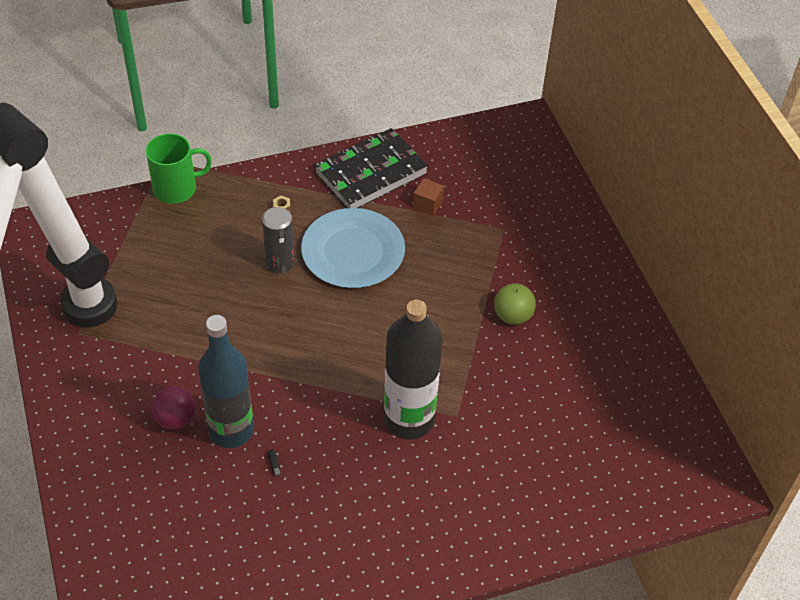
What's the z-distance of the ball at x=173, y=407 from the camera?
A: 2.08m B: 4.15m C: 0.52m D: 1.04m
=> A
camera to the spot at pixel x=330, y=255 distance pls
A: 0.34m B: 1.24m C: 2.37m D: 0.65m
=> C
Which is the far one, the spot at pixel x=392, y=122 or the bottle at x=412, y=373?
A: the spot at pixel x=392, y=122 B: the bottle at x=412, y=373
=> A
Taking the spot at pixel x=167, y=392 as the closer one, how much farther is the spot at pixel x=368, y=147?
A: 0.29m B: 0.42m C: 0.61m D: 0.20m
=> B
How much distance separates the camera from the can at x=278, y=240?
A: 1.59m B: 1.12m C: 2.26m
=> C
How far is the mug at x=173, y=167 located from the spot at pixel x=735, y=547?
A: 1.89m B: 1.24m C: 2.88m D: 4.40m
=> B
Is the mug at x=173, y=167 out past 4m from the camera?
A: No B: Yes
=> A
